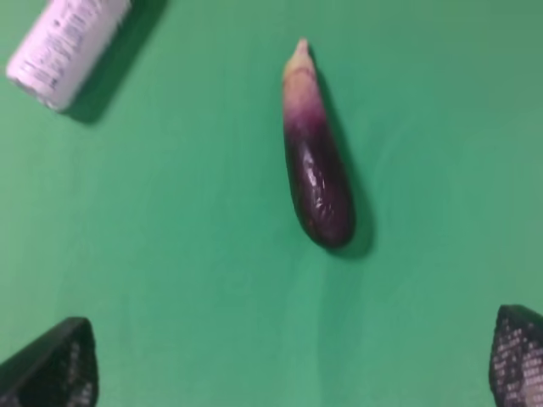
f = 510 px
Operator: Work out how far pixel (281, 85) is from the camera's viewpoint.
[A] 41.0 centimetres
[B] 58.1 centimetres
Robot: A
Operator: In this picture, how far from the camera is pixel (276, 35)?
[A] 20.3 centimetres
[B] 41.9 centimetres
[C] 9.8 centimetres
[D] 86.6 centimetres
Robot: B
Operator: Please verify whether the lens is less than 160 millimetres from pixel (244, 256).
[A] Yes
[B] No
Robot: B
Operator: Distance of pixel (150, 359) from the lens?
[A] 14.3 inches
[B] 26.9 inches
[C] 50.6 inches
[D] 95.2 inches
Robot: A
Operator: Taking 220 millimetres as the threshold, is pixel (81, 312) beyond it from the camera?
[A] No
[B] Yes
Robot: B
